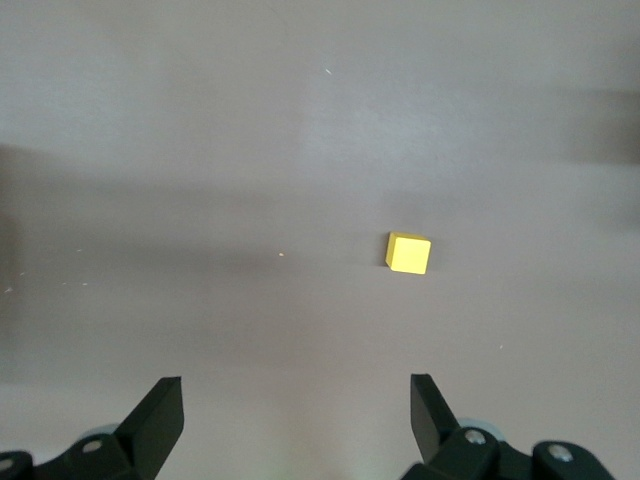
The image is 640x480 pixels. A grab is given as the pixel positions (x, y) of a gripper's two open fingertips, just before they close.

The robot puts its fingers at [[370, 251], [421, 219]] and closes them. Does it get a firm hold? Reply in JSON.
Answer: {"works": false, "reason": "slips"}

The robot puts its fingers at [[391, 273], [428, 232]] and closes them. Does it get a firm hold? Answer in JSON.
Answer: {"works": true}

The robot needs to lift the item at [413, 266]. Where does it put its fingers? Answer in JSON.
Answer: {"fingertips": [[381, 266], [431, 232]]}

